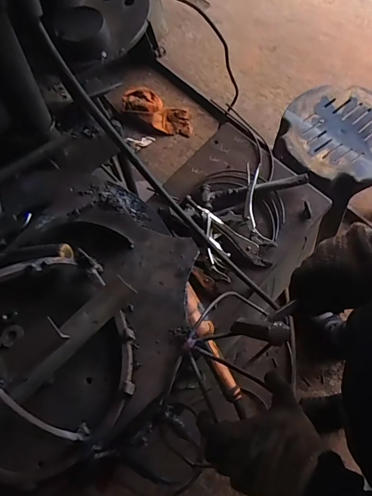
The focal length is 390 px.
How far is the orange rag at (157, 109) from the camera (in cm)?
159.7
